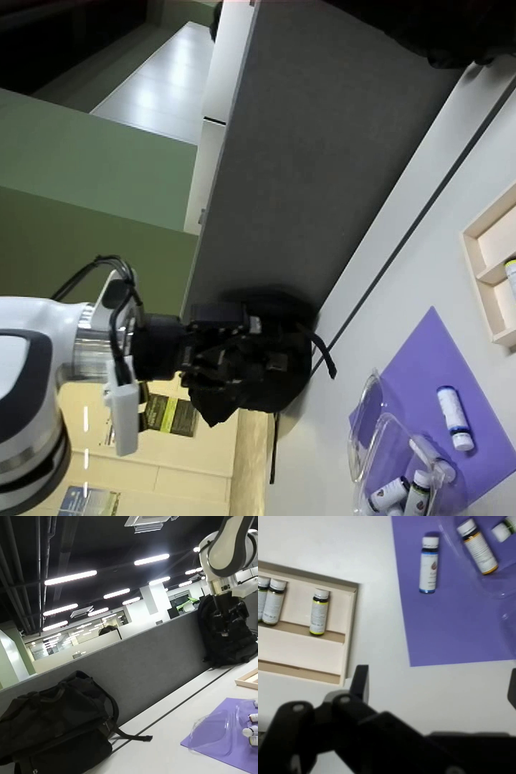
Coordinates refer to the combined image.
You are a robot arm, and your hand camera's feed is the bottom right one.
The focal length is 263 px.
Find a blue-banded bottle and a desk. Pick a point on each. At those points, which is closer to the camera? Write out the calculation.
Blue-banded bottle: at (429, 570), depth ≈ 37.4 cm
Desk: at (379, 602), depth ≈ 42.5 cm
Depths: 37.4 < 42.5
Closer to the camera: blue-banded bottle
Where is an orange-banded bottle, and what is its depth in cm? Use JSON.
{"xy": [481, 551], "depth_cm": 36.0}
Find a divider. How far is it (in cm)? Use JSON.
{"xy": [297, 628], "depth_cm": 44.2}
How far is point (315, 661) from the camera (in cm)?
48.1
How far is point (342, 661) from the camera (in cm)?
46.3
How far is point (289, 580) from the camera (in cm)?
39.0
